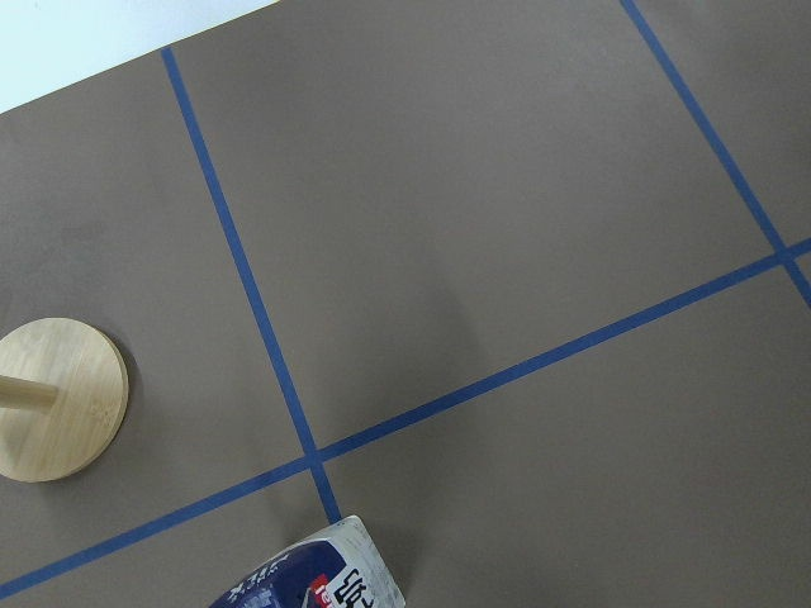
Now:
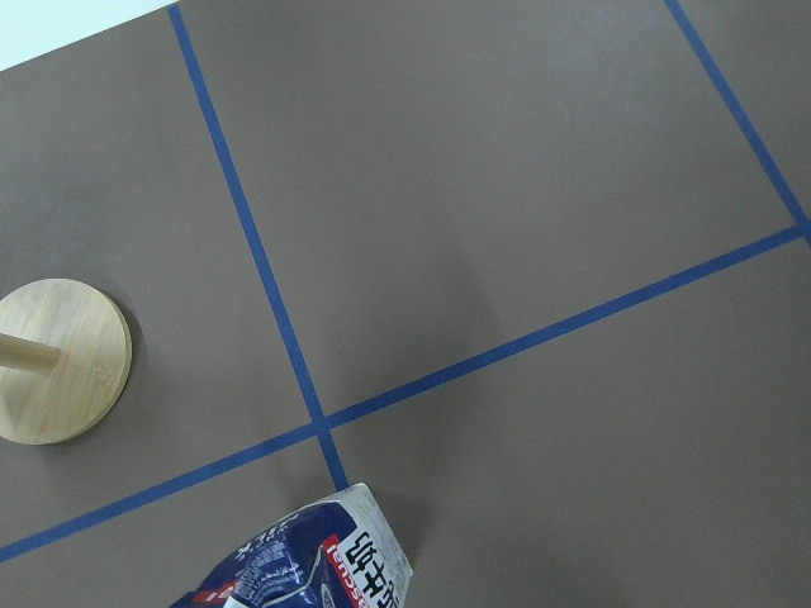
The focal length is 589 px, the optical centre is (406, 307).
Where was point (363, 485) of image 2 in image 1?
[354, 518]
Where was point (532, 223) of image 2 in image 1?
[518, 256]
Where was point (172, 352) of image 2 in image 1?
[168, 388]
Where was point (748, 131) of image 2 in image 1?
[726, 161]
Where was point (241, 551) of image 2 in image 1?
[233, 592]
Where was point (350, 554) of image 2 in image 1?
[338, 593]
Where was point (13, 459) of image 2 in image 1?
[13, 496]
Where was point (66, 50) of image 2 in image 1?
[62, 92]
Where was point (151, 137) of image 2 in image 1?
[145, 177]
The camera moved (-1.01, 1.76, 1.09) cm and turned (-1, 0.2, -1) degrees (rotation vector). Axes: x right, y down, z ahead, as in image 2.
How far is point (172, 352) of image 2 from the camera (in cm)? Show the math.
In image 1: (168, 388)
Lens distortion: small
Corrected for the turn = (168, 388) rotated by (1, -0.2, 1) degrees = (165, 373)
Shift in y = 373 − 352 = 21 px
Pixels from centre = 373 − 307 = 66 px
Depth = (focal length × move down − pixels from centre × move ahead) / shift = (589 × 1.76 − 66 × 1.09) / 21 = (1036.64 − 71.94) / 21 = 964.7 / 21 = 45.9 cm
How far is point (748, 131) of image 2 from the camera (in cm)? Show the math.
In image 1: (726, 161)
Lens distortion: small
Corrected for the turn = (726, 161) rotated by (1, -0.2, 1) degrees = (727, 156)
Shift in y = 156 − 131 = 25 px
Pixels from centre = 156 − 307 = -151 px
Depth = (focal length × move down − pixels from centre × move ahead) / shift = (589 × 1.76 − (-151) × 1.09) / 25 = (1036.64 − (-164.59)) / 25 = 1201.23 / 25 = 48.0 cm
